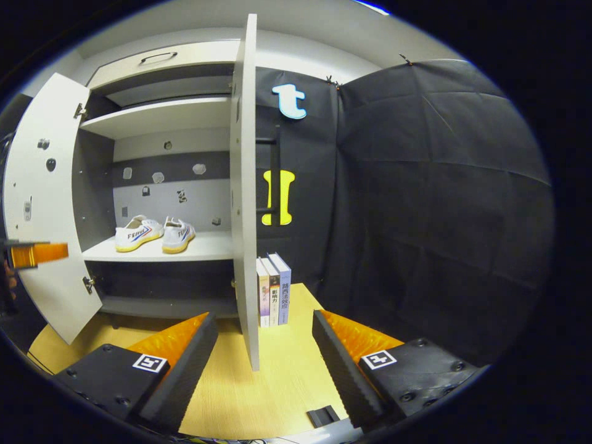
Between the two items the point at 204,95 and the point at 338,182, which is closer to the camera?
the point at 204,95

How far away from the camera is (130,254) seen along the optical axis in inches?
14.04

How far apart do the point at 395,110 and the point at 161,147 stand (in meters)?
1.01

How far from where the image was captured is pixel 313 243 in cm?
108.7

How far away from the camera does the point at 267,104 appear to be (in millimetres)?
869

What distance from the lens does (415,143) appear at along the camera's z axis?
62.5 cm

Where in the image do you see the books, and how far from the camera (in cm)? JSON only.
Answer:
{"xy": [274, 290], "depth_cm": 56.2}

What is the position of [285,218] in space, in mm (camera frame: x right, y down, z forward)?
(-53, -19, 981)

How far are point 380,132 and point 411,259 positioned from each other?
0.65 metres

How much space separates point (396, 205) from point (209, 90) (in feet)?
2.95

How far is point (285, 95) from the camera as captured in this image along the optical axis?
905mm

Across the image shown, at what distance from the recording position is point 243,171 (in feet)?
0.60

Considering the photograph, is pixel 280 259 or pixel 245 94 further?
pixel 280 259

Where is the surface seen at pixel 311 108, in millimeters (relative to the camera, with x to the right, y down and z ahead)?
(123, -759, 983)

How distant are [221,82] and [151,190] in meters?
0.52

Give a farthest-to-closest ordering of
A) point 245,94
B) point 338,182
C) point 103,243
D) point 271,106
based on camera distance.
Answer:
1. point 338,182
2. point 271,106
3. point 103,243
4. point 245,94

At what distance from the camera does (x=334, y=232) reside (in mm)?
1085

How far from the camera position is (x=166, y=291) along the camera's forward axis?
511 millimetres
